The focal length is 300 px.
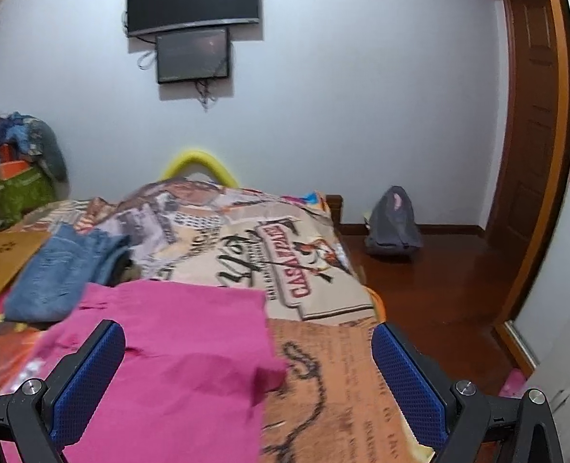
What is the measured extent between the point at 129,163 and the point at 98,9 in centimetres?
101.6

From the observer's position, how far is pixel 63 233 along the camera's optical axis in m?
0.550

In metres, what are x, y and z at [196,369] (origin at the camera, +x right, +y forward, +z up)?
(-0.096, 0.293, -0.155)

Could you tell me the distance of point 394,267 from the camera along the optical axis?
5.148ft

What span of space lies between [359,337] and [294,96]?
1.384 metres

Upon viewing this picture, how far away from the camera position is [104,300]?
395 mm

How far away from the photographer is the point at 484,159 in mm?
1761

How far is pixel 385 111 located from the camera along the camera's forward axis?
5.176ft

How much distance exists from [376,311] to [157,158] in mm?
1488

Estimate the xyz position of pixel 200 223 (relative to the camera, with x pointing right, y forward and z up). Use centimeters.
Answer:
(-22.3, 76.3, 2.1)

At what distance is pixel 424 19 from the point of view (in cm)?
131.4

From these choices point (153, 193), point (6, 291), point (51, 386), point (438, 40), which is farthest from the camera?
point (438, 40)

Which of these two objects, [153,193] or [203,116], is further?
[203,116]

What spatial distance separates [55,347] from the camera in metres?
0.281

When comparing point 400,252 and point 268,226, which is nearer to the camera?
point 268,226

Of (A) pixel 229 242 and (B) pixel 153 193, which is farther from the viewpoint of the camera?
(B) pixel 153 193

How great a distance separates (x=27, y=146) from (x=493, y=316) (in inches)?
106.38

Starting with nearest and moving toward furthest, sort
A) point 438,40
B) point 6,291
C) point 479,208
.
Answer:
point 6,291, point 438,40, point 479,208

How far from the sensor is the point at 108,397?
23.9 centimetres

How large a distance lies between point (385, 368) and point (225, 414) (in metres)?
0.232

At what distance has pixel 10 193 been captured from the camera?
3.522 feet

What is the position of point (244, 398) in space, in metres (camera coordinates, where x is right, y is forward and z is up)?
(-0.040, 0.286, -0.182)

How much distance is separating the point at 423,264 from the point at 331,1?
1.581 meters
